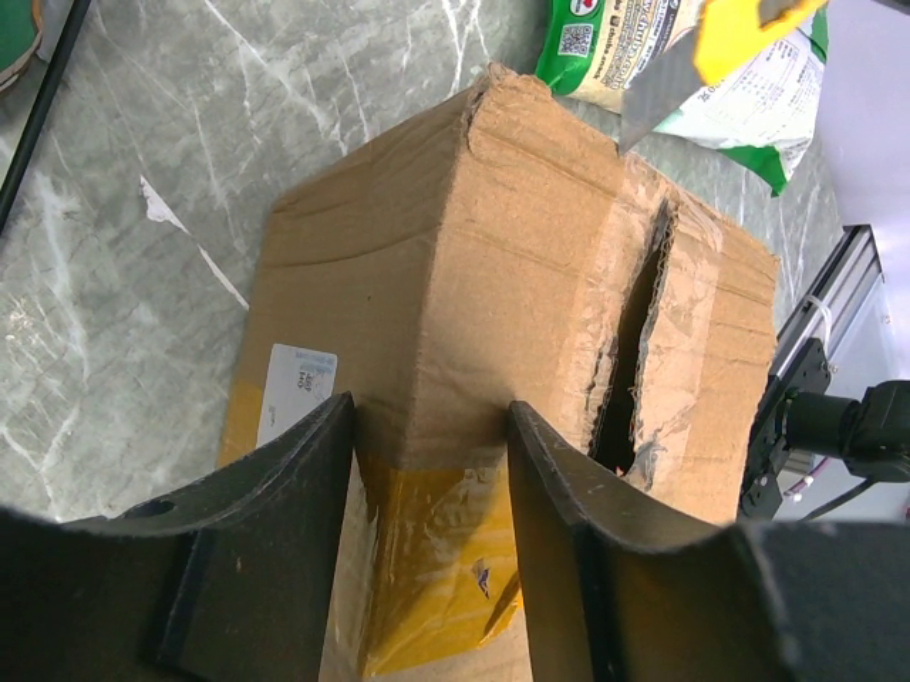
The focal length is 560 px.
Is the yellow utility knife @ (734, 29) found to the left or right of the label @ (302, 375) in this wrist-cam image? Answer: Right
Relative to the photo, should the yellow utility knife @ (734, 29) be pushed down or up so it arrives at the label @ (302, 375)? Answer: Down
